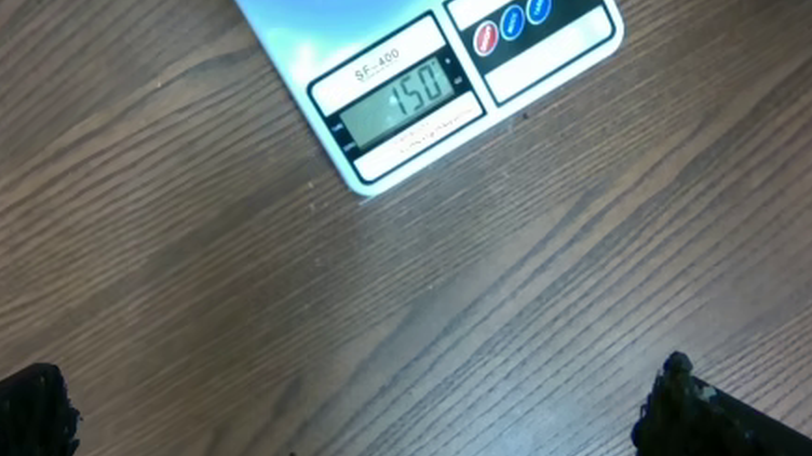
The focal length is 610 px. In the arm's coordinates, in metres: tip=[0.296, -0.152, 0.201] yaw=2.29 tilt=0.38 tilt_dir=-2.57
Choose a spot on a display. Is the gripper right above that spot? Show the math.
Display: at (405, 93)
Where the gripper would land: (342, 220)
Error right in the picture ≈ 0.029 m
Error up in the picture ≈ 0.062 m
Picture right, in the arm's axes = (cos(yaw), sin(yaw)) = (cos(2.29), sin(2.29)) = (-0.659, 0.752)
Picture up, in the arm's axes = (-sin(yaw), cos(yaw)) = (-0.752, -0.659)
Move = error right × picture right + error up × picture up = 0.029 × (-0.659, 0.752) + 0.062 × (-0.752, -0.659) = (-0.066, -0.019) m
Goal = tip + move = (0.296, -0.152) + (-0.066, -0.019) = (0.230, -0.171) m
Length of the move = √((-0.066)² + (-0.019)²) = 0.069 m
Lined up (within 0.02 m)? 0.069 ≥ 0.02, so no
